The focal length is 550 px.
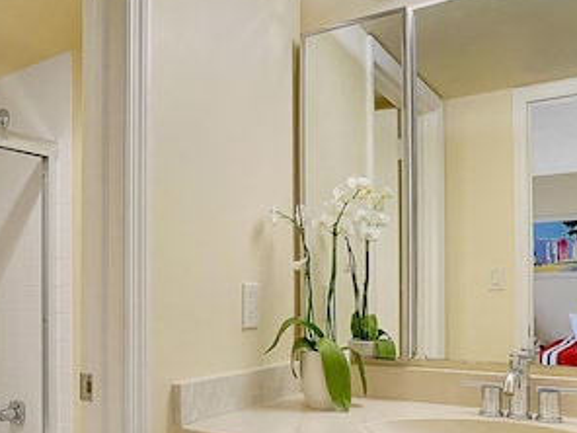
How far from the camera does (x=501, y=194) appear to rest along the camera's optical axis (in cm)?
147

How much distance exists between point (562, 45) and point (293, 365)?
1.07 meters

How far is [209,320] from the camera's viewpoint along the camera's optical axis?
129 cm

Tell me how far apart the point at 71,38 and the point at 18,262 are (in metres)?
0.95

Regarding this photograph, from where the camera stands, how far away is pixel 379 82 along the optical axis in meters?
1.66

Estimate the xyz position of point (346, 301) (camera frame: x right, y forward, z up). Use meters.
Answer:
(0.17, 1.60, -0.26)

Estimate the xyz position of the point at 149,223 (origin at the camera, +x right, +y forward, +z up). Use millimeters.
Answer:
(-293, 1134, -19)

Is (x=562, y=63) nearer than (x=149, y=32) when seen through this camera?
No

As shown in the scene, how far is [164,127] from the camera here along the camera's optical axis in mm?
1219

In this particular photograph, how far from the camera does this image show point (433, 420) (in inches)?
50.4

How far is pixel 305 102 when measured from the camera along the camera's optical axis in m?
1.74

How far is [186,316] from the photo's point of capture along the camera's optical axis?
1218mm

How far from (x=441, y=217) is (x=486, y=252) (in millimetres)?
151

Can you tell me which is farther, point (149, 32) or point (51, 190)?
point (51, 190)

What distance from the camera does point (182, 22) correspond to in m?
1.31

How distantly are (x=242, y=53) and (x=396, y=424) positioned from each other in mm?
1024

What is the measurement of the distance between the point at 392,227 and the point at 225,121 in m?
0.56

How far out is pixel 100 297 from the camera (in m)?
1.10

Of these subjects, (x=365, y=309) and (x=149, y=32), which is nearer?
(x=149, y=32)

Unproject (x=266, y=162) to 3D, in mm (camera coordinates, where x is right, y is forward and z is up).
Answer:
(-67, 1569, 141)

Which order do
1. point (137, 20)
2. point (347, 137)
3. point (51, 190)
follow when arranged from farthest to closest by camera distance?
point (51, 190) → point (347, 137) → point (137, 20)

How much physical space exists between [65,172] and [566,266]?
1882 mm

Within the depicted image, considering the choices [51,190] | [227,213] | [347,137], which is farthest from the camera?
[51,190]
